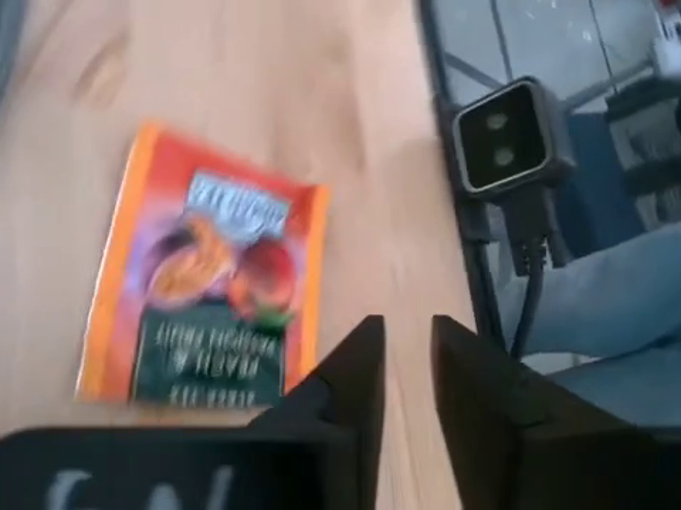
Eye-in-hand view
the move, not forward, that aims the claw at the stand at pixel (514, 135) (inches)? Round it. -> Right 2 inches and up 1 inch
Looking at the image, how far left or right of the fingertips is the orange-red tea sachet at pixel (202, 291) (inches)? Round it. -> Left 2 inches
